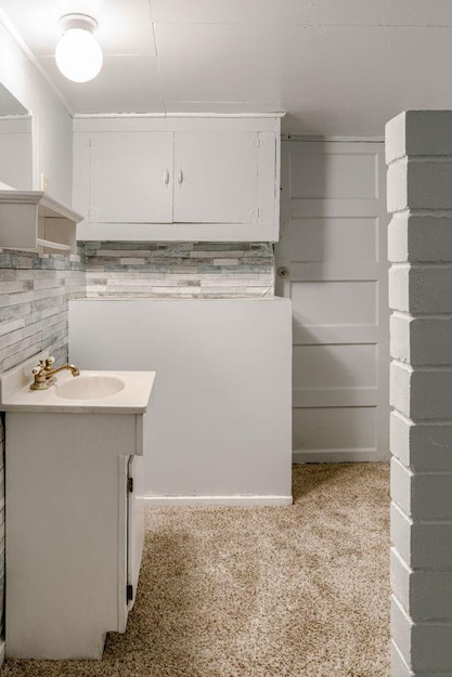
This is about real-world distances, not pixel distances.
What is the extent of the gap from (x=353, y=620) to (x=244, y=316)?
1551mm

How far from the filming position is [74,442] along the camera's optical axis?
191 centimetres

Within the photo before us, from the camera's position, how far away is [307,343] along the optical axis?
3.85m

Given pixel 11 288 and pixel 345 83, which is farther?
pixel 345 83

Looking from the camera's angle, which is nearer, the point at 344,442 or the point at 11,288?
the point at 11,288

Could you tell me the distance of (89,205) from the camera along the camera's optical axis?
312 centimetres

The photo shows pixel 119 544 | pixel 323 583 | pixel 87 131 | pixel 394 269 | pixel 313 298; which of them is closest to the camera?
pixel 394 269

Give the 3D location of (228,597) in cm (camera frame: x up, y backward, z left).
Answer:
(-106, -231, 0)

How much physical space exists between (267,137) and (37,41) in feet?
5.10

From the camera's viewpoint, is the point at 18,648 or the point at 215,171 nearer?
the point at 18,648

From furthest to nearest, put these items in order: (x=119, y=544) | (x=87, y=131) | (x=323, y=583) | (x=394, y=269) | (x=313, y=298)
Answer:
(x=313, y=298) → (x=87, y=131) → (x=323, y=583) → (x=119, y=544) → (x=394, y=269)

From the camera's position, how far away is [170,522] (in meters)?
2.96

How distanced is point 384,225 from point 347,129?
75 centimetres

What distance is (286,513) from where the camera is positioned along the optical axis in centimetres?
312

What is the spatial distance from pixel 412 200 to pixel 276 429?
2.36m

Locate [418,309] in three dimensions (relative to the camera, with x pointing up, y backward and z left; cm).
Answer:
(6, -101, -36)

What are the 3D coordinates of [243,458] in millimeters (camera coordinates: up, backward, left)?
(-695, -3207, -92)

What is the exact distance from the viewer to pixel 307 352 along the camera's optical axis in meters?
3.85

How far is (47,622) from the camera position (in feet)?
6.42

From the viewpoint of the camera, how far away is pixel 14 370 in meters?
1.99

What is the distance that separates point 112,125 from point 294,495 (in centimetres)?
254

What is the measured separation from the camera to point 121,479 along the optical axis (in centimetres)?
193

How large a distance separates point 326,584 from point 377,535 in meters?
0.57
